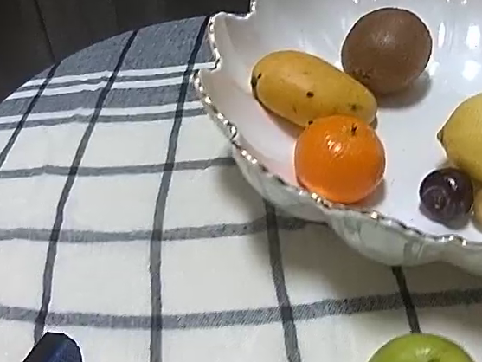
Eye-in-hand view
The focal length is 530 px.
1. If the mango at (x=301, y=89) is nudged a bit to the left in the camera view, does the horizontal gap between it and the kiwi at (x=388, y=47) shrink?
no
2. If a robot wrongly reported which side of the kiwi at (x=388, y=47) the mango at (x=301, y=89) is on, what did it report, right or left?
right
